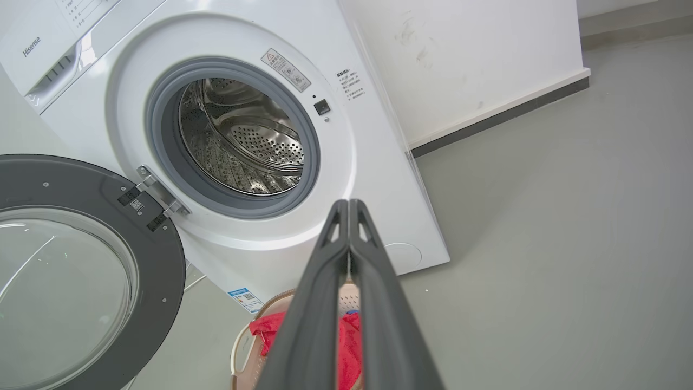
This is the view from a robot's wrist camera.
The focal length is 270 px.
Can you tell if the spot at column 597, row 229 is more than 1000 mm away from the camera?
Nope
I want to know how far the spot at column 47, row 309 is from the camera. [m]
0.421 m
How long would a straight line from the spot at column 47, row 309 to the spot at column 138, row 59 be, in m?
0.449 m
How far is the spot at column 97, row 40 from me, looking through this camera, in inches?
16.1 in
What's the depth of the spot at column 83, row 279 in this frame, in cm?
45.7 cm
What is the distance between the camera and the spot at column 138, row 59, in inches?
17.2 in
